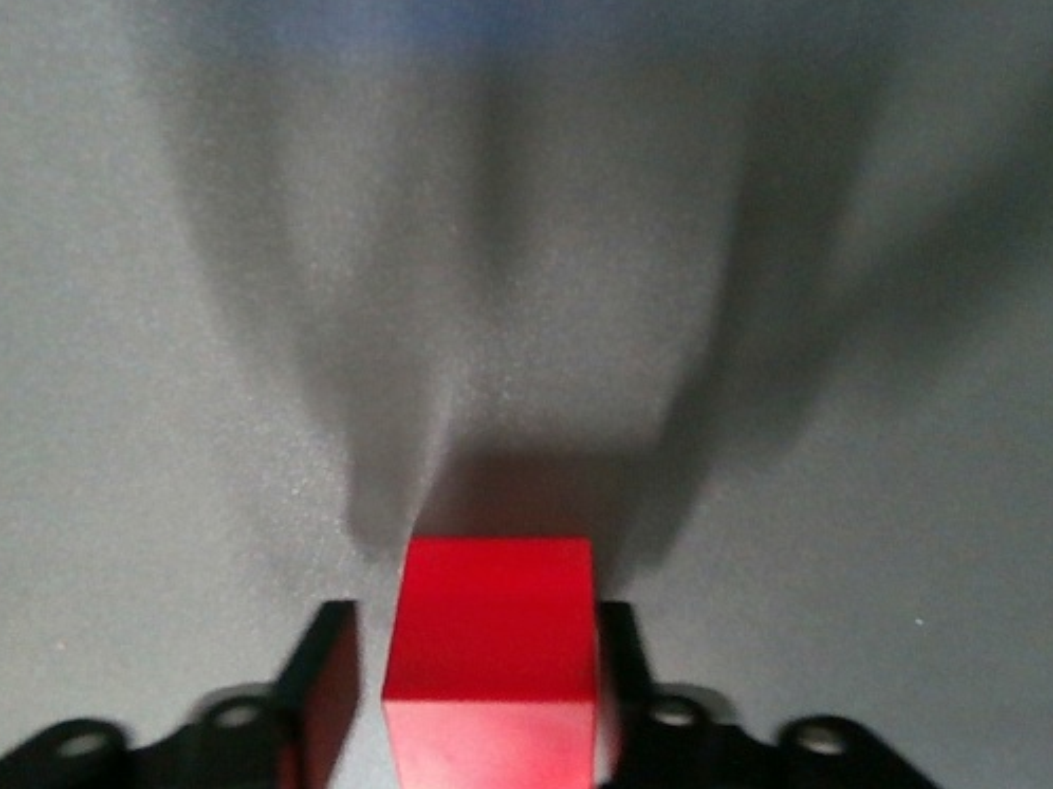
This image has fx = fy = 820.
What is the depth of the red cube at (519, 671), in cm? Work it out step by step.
Actual size ≈ 3.3 cm
Endpoints: (388, 671), (597, 671)
Apparent size = 597 − 388 = 209 px
Distance from the camera = focal length × actual size / apparent size = 820 × 3.3 / 209 = 12.9 cm
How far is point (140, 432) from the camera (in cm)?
14.4
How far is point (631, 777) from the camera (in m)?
0.10
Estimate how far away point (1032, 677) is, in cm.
17.5
